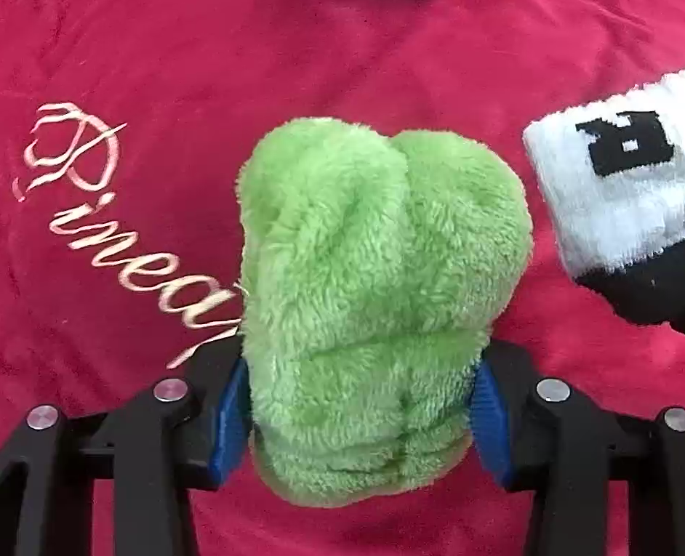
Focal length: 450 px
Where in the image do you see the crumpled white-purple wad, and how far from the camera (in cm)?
I don't see any crumpled white-purple wad in this image.
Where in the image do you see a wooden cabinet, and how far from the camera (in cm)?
I can't find the wooden cabinet in this picture.
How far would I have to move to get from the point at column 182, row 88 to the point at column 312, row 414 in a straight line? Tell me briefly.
The point at column 182, row 88 and the point at column 312, row 414 are 20.5 cm apart.
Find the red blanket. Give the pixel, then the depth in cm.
column 6, row 36, 25.2 cm
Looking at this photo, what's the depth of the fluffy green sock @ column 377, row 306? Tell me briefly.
Along the camera's viewing axis, the fluffy green sock @ column 377, row 306 is 7.5 cm out.
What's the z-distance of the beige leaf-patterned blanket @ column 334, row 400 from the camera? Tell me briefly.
The camera can't see the beige leaf-patterned blanket from here.
